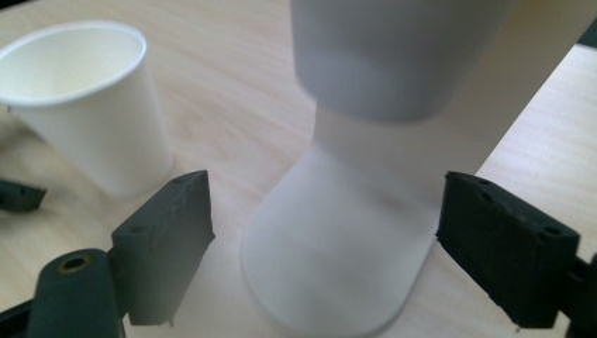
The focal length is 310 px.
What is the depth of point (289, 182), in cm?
21.6
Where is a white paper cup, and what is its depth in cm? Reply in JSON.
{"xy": [114, 130], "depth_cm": 17.0}
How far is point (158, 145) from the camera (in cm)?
20.6
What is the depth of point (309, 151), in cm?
23.3
